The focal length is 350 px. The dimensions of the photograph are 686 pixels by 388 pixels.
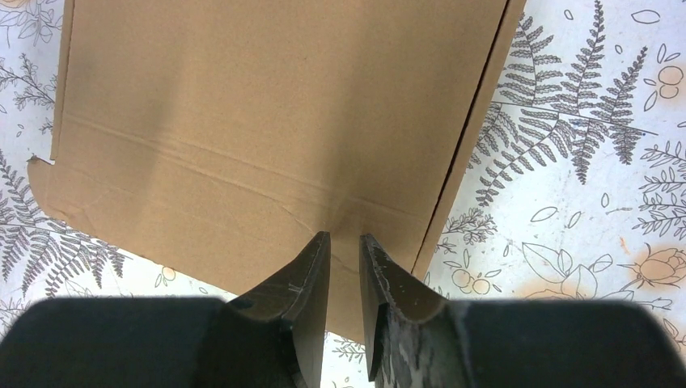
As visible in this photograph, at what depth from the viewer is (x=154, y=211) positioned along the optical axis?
17.3 centimetres

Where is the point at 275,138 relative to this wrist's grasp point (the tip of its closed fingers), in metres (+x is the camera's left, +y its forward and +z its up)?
(0.031, 0.006, 0.045)

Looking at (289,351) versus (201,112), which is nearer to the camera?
(289,351)

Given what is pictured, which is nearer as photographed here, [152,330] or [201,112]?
[152,330]

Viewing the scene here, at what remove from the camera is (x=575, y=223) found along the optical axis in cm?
16.2

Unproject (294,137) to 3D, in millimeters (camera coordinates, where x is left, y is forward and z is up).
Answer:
(23, 154, 27)

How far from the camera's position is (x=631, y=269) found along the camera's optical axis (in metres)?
0.159

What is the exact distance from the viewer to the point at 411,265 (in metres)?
0.152

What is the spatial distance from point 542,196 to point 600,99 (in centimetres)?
4.9

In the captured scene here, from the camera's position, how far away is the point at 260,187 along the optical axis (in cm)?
16.1

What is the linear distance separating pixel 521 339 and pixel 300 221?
5.23 inches

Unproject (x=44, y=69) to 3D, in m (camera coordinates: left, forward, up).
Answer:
(0.187, 0.215, 0.080)

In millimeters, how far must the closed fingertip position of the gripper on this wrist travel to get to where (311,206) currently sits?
22

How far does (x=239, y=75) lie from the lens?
0.155 metres

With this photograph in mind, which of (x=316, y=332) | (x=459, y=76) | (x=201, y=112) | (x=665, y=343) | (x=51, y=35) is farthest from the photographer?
(x=51, y=35)

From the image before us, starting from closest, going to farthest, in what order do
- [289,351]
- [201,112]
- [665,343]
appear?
[665,343], [289,351], [201,112]

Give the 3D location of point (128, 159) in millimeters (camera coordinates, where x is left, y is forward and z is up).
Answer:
(109, 173, 19)

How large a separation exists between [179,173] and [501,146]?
0.154m

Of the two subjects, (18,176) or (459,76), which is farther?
(18,176)

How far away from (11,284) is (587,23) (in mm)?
380

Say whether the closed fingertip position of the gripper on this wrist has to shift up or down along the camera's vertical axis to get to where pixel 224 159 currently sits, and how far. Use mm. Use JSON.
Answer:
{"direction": "up", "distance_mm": 36}

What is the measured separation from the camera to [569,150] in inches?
6.25

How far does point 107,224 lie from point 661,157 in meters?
0.266

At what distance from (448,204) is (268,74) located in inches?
3.76

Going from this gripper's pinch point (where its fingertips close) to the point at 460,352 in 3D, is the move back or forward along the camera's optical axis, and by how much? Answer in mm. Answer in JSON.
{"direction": "back", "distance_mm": 116}

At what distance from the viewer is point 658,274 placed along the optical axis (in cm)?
15.7

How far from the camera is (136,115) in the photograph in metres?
0.168
